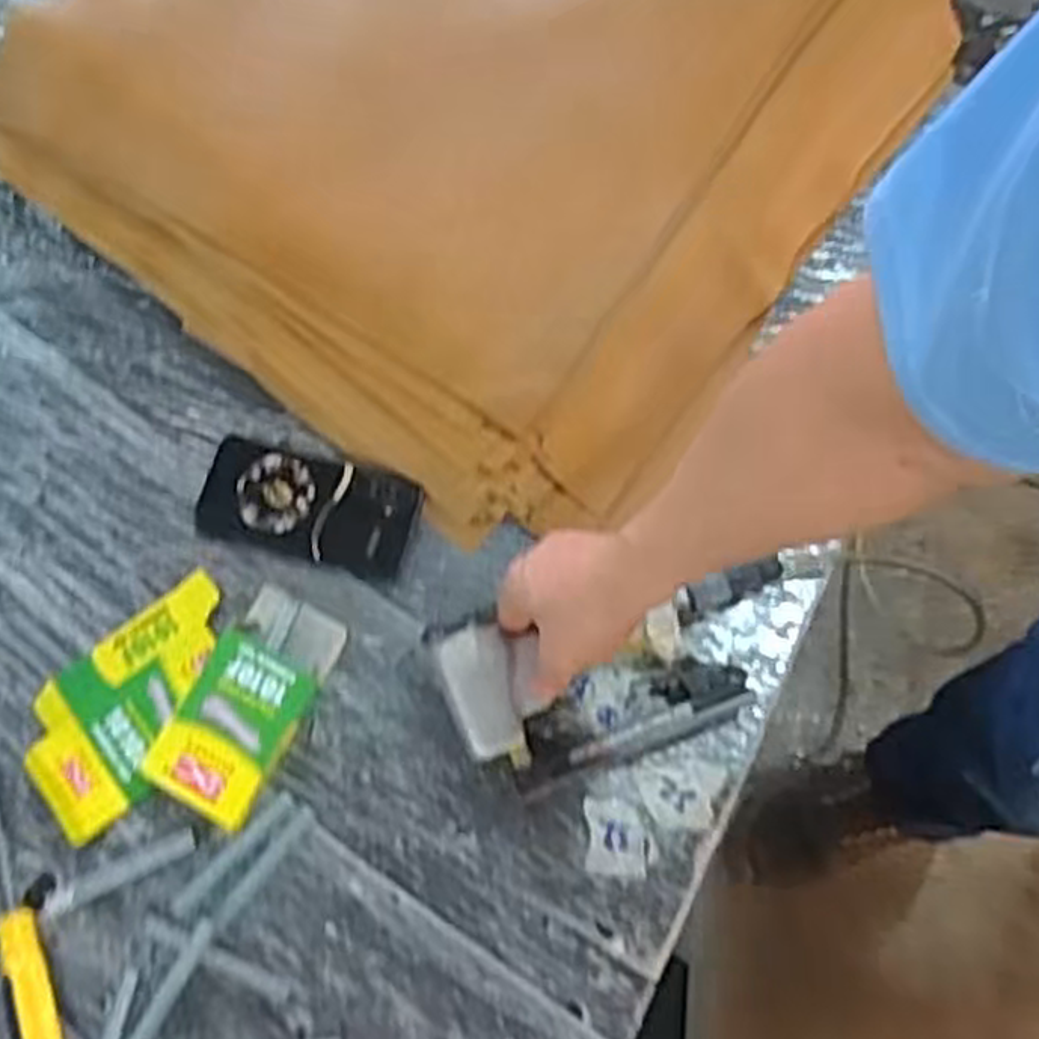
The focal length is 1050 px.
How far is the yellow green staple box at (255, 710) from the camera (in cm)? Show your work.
Edges: (308, 605), (183, 807)
Physical size: about 16.5 cm
Apparent size = sqrt((308 - 183)^2 + (807 - 605)^2) = 238 px
Distance from the camera = focal length * physical size / apparent size = 1050 * 16.5 / 238 = 72.8 cm
